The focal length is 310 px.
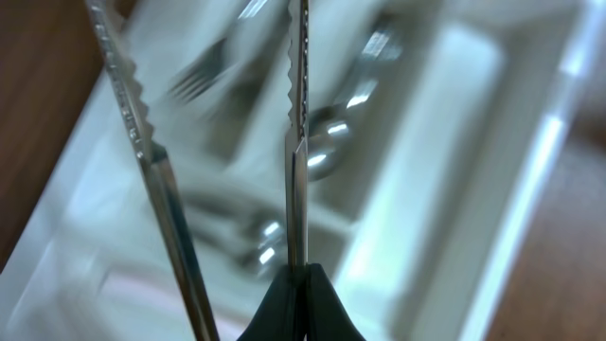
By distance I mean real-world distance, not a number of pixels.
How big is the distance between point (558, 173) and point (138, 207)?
0.382 m

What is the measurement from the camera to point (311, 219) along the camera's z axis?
0.269m

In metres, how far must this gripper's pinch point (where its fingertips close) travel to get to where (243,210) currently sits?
0.182

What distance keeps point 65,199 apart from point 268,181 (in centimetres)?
15.1

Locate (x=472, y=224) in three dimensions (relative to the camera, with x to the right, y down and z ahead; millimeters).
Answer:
(141, 45, 256)

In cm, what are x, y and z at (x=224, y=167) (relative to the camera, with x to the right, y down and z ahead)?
(-6.9, -0.4, 27.0)

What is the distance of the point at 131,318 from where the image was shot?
26.1 cm

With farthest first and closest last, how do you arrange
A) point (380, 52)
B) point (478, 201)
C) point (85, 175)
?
point (380, 52) > point (478, 201) > point (85, 175)

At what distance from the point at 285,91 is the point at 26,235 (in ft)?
0.732

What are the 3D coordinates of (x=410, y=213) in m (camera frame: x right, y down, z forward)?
(0.095, 0.038, 0.274)

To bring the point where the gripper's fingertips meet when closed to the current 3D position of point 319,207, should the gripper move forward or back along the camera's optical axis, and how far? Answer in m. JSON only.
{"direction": "forward", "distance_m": 0.174}

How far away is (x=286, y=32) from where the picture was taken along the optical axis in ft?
0.921

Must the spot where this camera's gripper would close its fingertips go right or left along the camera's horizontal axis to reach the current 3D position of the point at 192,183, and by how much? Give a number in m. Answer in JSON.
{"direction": "left", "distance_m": 0.097}

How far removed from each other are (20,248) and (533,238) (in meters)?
0.415

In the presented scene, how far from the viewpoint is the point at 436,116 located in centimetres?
28.1

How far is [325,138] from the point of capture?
273 millimetres

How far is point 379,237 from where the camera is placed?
27.1 centimetres

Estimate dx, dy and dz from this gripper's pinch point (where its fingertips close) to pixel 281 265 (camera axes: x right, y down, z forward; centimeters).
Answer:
(-1.8, 4.8, 17.2)

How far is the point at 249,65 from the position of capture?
276 mm

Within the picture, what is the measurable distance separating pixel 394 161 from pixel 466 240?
8.8 cm

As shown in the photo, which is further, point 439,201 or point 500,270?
point 439,201

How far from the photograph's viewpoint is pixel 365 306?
265 millimetres

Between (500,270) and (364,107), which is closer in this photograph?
(500,270)

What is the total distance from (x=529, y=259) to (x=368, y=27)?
10.16 inches

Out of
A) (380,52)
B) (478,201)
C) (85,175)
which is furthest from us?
(380,52)

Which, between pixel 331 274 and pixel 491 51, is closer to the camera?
pixel 331 274

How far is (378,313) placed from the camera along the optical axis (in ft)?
0.870
